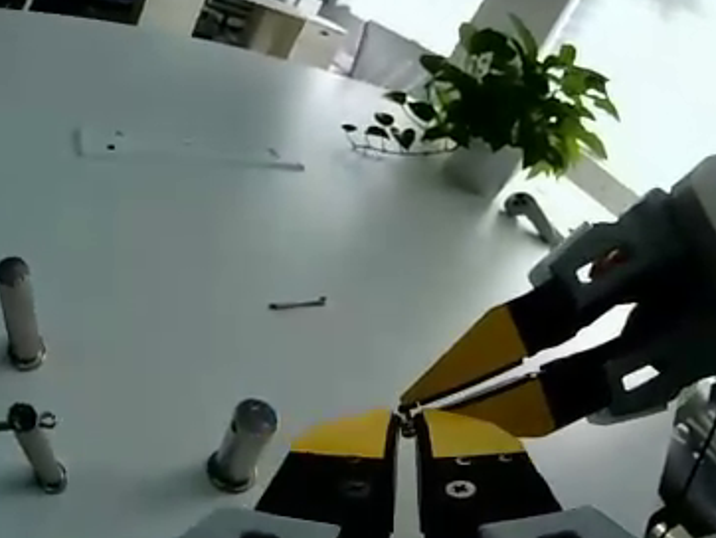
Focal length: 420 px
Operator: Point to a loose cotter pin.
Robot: (x=301, y=305)
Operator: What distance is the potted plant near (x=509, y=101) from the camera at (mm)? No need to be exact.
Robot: By my estimate, the potted plant near (x=509, y=101) is 684 mm from the camera.
